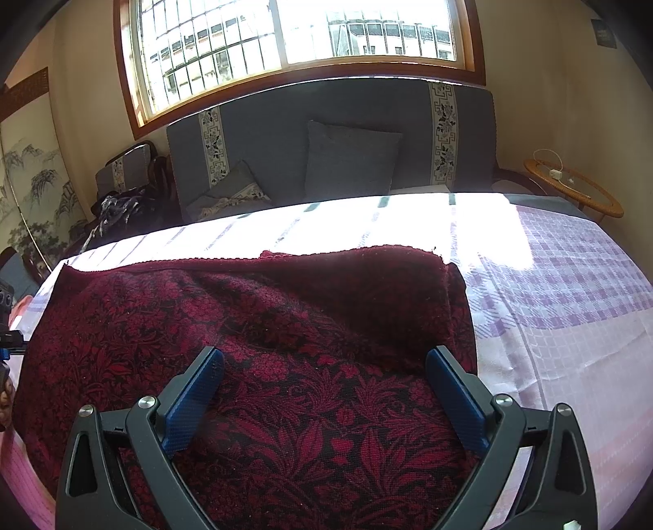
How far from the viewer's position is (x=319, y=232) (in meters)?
0.288

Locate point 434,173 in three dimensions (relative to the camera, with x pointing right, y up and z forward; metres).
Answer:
(0.458, 0.438, 0.921)

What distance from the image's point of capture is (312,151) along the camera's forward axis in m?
0.887

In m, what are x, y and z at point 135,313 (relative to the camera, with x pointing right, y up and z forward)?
(-0.135, -0.025, 0.141)

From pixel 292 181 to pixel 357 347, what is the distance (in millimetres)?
1004

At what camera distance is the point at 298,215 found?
328 millimetres

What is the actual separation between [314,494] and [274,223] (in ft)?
0.979

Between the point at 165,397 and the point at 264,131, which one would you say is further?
the point at 264,131

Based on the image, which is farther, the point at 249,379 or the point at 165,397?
the point at 249,379

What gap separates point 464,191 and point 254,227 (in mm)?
987

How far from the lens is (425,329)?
0.120 metres

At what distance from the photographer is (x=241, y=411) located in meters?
0.102

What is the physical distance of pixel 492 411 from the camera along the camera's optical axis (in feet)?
0.205

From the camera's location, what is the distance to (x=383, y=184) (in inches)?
35.50

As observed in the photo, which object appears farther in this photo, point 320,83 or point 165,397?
point 320,83

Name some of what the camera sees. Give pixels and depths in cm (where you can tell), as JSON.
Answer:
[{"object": "sheet", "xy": [571, 309]}, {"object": "barred window", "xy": [294, 36]}, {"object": "round wicker side table", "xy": [575, 192]}, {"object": "chair", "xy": [138, 166], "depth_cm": 101.5}]

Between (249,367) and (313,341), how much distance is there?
0.036m

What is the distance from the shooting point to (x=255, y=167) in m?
1.002
